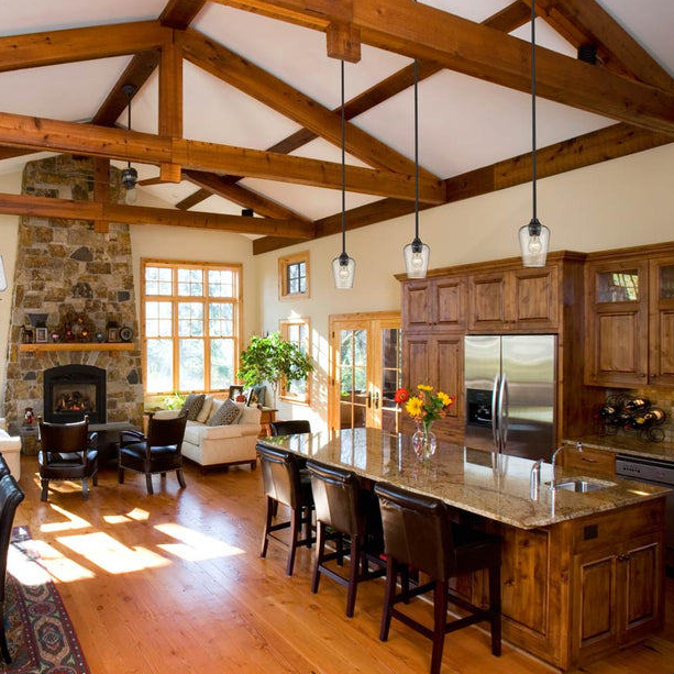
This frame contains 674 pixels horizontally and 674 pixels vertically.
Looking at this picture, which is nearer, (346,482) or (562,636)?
(562,636)

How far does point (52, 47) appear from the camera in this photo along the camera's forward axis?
5.00m

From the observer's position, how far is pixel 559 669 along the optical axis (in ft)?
10.3

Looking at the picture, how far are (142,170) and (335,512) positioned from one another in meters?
7.56

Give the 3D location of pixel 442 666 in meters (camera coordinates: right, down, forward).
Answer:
(0.54, 1.70, 3.25)

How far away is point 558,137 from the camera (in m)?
5.59

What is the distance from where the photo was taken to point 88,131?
4.89 meters

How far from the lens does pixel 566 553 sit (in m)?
3.06

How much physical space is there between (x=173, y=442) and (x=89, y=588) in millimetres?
2747

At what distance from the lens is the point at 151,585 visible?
4.28 meters

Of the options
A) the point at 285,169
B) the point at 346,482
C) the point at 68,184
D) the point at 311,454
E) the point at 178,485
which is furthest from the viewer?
the point at 68,184

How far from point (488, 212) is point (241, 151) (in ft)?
8.55

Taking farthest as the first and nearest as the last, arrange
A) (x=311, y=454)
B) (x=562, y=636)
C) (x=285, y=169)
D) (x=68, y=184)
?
(x=68, y=184)
(x=285, y=169)
(x=311, y=454)
(x=562, y=636)

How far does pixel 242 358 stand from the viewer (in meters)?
9.99

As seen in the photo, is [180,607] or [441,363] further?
[441,363]

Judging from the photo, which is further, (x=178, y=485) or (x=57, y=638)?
(x=178, y=485)

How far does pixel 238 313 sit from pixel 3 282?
7092mm

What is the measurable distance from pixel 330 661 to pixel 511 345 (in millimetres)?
3032

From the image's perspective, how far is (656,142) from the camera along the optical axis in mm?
4889

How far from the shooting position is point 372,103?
19.5 feet

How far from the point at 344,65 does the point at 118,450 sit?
4.95 meters

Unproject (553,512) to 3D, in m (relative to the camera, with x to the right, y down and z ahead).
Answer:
(1.03, 0.83, 2.99)

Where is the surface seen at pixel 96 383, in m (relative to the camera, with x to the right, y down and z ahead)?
(-3.70, 0.71, 9.56)
